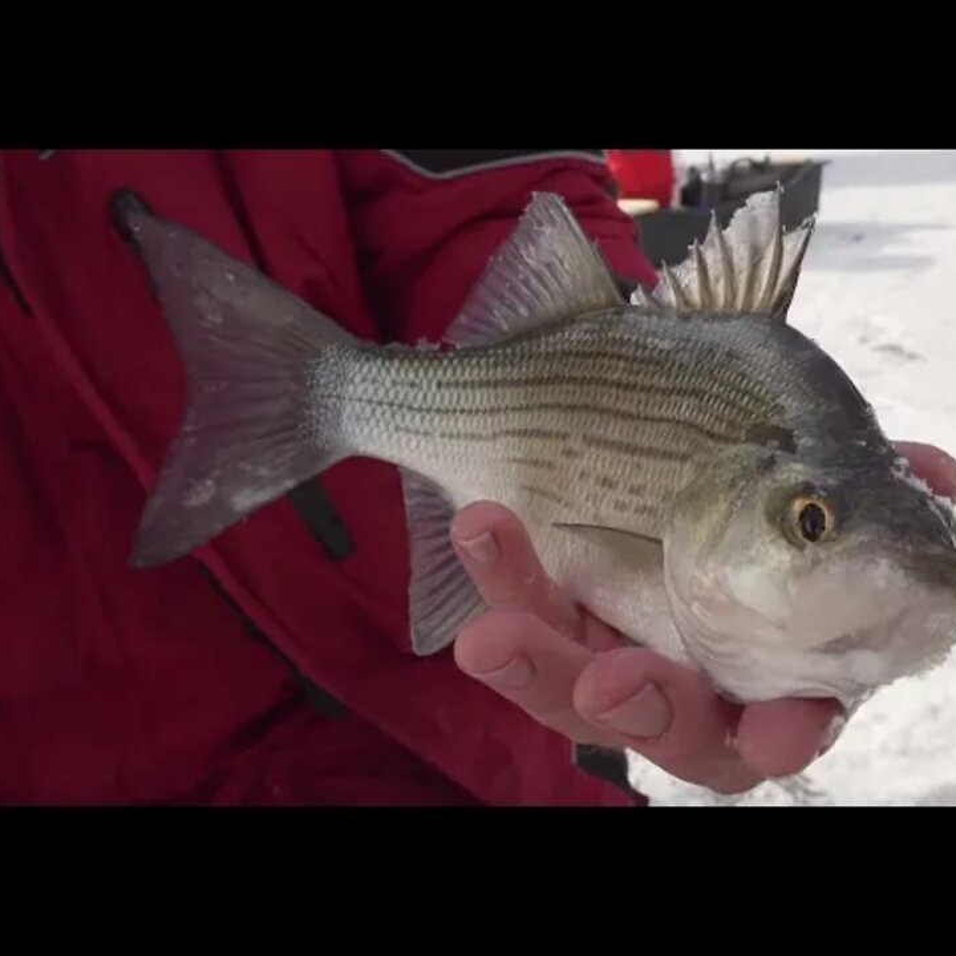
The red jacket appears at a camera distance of 52.3 centimetres.
